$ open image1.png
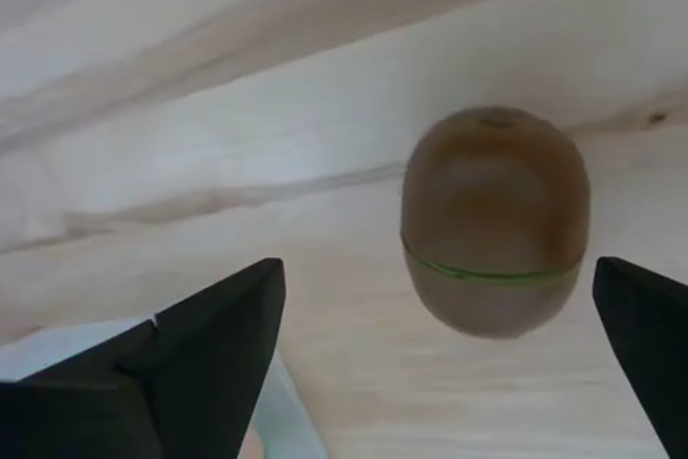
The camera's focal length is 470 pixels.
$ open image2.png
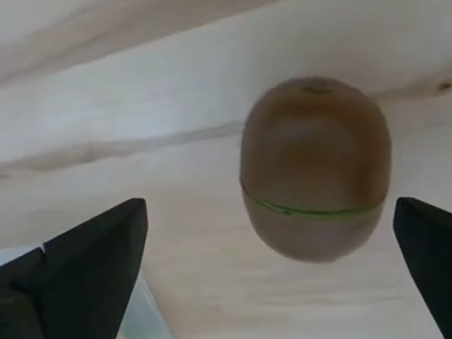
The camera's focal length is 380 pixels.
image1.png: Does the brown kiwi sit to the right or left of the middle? right
